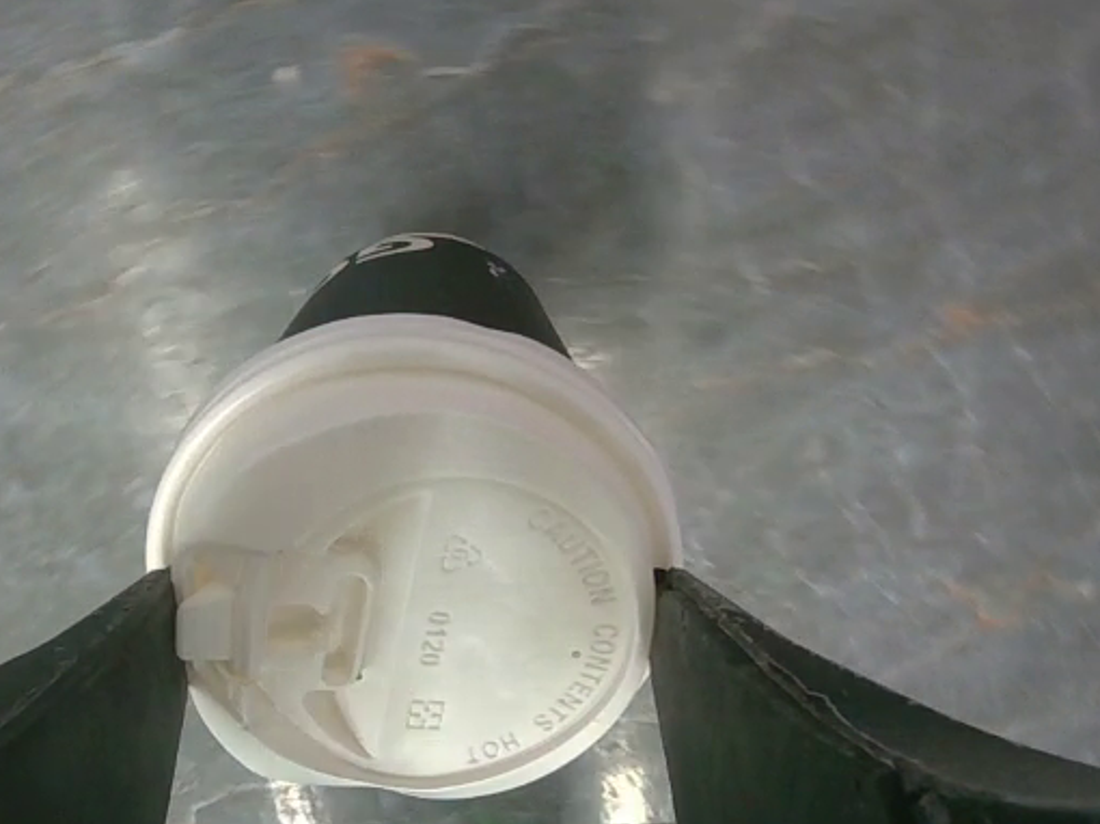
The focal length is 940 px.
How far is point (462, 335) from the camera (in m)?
0.133
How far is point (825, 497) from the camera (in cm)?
28.6
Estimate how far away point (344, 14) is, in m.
0.246
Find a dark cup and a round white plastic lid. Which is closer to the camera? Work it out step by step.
Dark cup: pixel (425, 275), depth ≈ 19.7 cm
Round white plastic lid: pixel (413, 514), depth ≈ 13.4 cm
Compare the depths: 13.4 < 19.7
Answer: round white plastic lid
